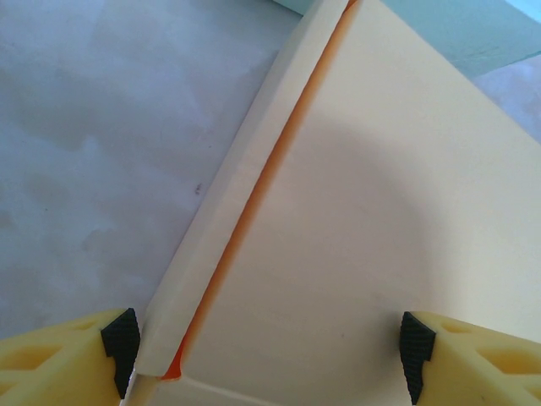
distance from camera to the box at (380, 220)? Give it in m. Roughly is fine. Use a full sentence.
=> From where the picture was taken, the box at (380, 220) is about 0.09 meters away.
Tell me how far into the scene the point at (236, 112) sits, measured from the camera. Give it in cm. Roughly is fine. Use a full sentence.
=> Relative to the camera, the point at (236, 112) sits at a depth of 11 centimeters.
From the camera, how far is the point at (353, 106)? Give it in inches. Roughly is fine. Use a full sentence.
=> From the viewpoint of this photo, the point at (353, 106) is 3 inches away.
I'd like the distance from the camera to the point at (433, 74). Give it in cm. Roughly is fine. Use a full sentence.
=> Looking through the camera, the point at (433, 74) is about 9 centimeters away.
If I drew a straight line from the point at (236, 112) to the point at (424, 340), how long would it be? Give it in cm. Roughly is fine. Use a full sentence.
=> Going straight from the point at (236, 112) to the point at (424, 340) covers 9 centimeters.
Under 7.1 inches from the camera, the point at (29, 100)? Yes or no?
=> Yes
